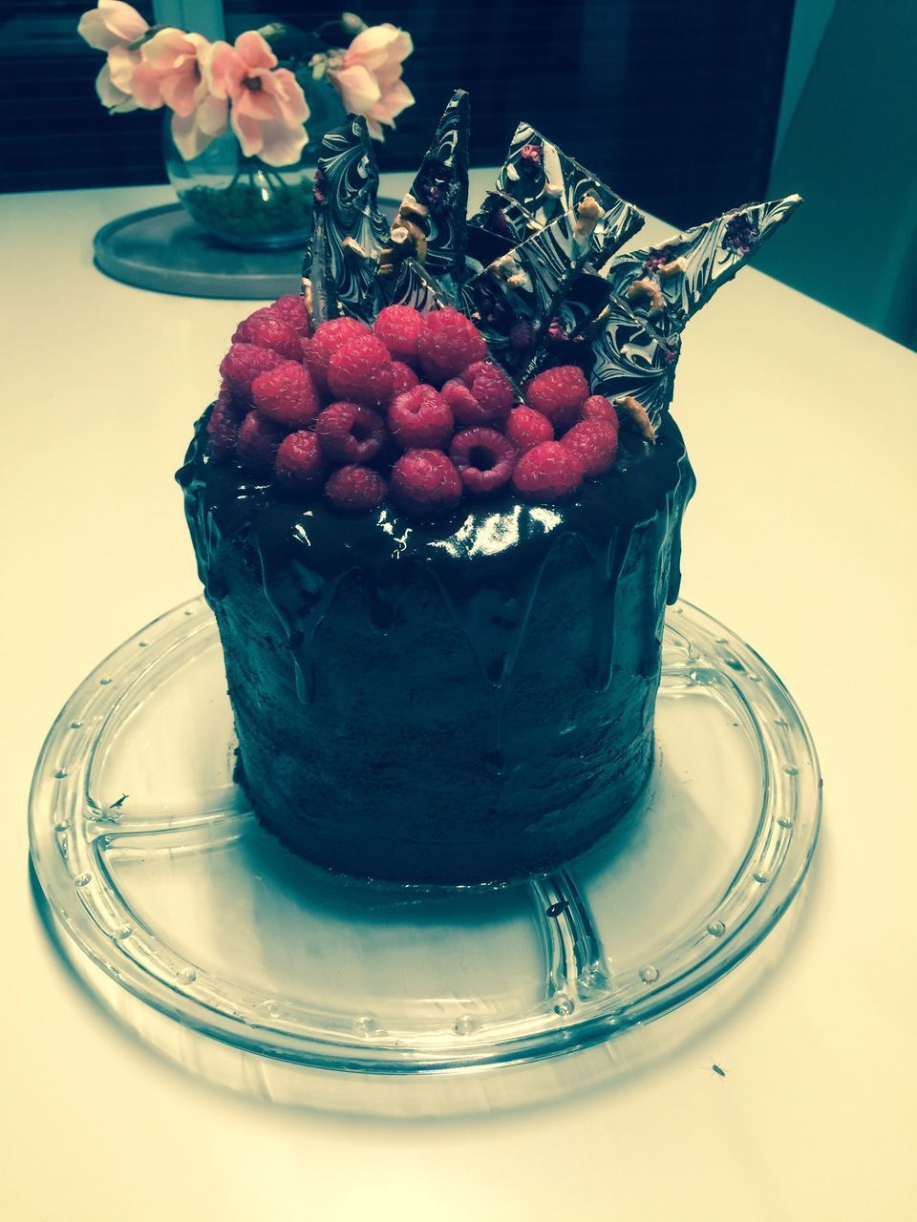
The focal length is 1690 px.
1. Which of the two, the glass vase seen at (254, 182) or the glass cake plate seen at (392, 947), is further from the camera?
The glass vase.
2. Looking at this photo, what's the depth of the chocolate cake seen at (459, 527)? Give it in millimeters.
547 millimetres.
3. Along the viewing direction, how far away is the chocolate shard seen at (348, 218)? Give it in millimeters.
594 millimetres.
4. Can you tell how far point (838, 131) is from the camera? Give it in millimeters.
1249 millimetres.
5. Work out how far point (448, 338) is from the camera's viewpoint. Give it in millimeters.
548 millimetres.
